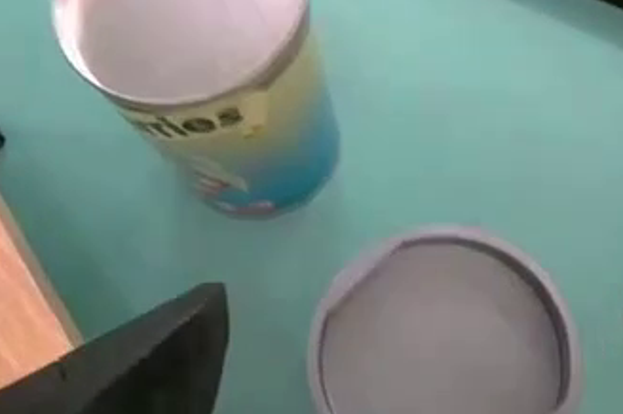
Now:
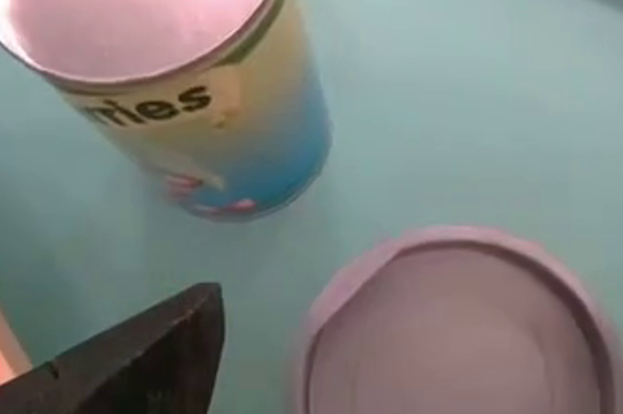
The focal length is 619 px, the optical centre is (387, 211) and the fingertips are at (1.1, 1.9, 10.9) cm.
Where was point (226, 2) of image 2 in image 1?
[259, 41]
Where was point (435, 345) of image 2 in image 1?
[427, 324]
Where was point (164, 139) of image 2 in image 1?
[200, 148]
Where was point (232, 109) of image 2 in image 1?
[259, 124]
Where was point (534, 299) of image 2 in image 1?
[509, 288]
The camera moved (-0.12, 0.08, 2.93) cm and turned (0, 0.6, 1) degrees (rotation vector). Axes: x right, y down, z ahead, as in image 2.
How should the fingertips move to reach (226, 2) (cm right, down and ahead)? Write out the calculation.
Match in image 1: (259, 41)
Lens distortion: small
Without the rotation = (259, 41) rotated by (0, -0.6, -1) degrees = (249, 43)
Parallax in y = 43 - 2 = 41 px
Pixels from centre = 43 - 211 = -168 px
Depth = (focal length · move down - pixels from centre · move ahead) / parallax = (619 · 0.08 - (-168) · 2.93) / 41 = (49.52 - (-492.24)) / 41 = 541.76 / 41 = 13.2 cm
Right of the camera = (x - centre x) · depth / focal length = (226 - 387) · 13.2 / 619 = -3.4 cm
Down from the camera = (y - centre y) · depth / focal length = (2 - 211) · 13.2 / 619 = -4.5 cm
From the fingertips = (right, down, depth) - fingertips = (-3.4, -4.5, 13.2) - (1.1, 1.9, 10.9) = (-4.5, -6.4, 2.3) cm
If I closed now, would that point be between the fingertips? no
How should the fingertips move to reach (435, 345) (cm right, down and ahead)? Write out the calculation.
Match in image 1: (427, 324)
Lens distortion: small
Without the rotation = (427, 324) rotated by (0, -0.6, -1) degrees = (422, 323)
Parallax in y = 323 - 345 = -22 px
Pixels from centre = 323 - 211 = 112 px
Depth = (focal length · move down - pixels from centre · move ahead) / parallax = (619 · 0.08 - 112 · 2.93) / (-22) = (49.52 - 328.16) / (-22) = -278.64 / (-22) = 12.7 cm
Right of the camera = (x - centre x) · depth / focal length = (435 - 387) · 12.7 / 619 = 1.0 cm
Down from the camera = (y - centre y) · depth / focal length = (345 - 211) · 12.7 / 619 = 2.7 cm
From the fingertips = (right, down, depth) - fingertips = (1.0, 2.7, 12.7) - (1.1, 1.9, 10.9) = (-0.1, 0.8, 1.8) cm
If I closed now, would that point be between the fingertips? maybe
